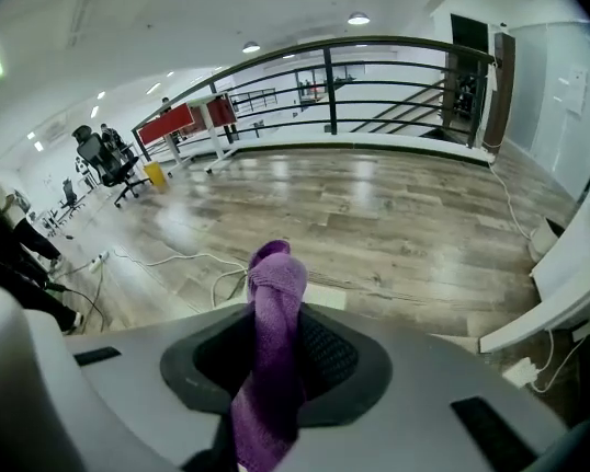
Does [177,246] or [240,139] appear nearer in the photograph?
[177,246]

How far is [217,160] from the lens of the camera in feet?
5.465

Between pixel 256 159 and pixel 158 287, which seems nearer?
pixel 158 287

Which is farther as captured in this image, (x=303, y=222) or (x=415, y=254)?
(x=303, y=222)

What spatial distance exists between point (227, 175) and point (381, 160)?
1.366 metres

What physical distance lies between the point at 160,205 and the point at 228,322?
1.780 m

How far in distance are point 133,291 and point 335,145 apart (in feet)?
6.412

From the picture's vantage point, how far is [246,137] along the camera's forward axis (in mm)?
1983

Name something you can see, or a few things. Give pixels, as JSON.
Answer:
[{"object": "black metal railing", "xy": [394, 77]}]

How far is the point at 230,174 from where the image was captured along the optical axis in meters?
1.433

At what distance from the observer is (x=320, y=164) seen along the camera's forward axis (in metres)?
1.276

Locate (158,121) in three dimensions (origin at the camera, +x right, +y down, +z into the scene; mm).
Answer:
(-1421, -1210, 1167)

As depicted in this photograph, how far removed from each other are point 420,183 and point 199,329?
129.5cm

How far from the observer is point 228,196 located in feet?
3.775

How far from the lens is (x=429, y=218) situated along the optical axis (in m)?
0.732

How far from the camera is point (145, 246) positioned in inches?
35.36

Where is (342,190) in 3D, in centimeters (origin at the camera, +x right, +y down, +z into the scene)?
(29.9, -28.1, 99.2)

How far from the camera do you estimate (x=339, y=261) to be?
2.165 feet
